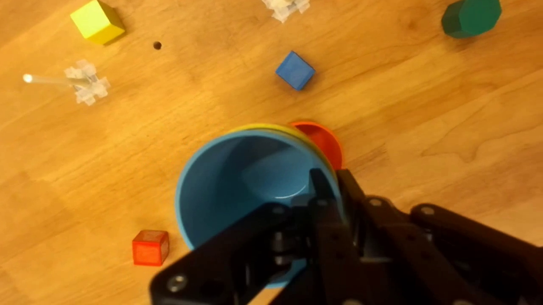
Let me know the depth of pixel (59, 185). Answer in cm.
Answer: 41.1 centimeters or so.
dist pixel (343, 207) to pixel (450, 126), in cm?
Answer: It comes to 28.5 centimeters.
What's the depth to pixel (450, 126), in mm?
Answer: 367 millimeters, roughly.
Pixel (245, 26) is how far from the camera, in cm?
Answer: Maybe 34.7 centimeters.
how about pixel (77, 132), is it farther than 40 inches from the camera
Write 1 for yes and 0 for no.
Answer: 0
